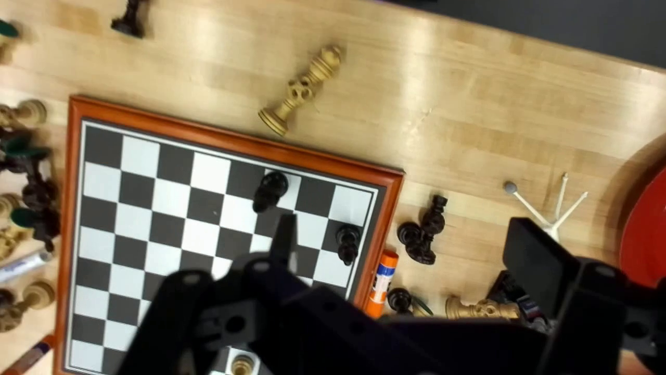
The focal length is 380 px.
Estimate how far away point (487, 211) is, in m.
0.44
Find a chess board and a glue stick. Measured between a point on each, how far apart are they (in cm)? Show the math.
Chess board: pixel (208, 208), depth ≈ 43.0 cm
Glue stick: pixel (381, 284), depth ≈ 44.9 cm
Offset across the image ≈ 21.7 cm
Depth offset = 44.9 - 43.0 = 1.9 cm
Distance = sqrt(offset across the image^2 + depth offset^2) = sqrt(21.7^2 + 1.9^2) = 21.8 cm
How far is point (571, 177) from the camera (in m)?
0.43
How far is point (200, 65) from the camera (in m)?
0.41
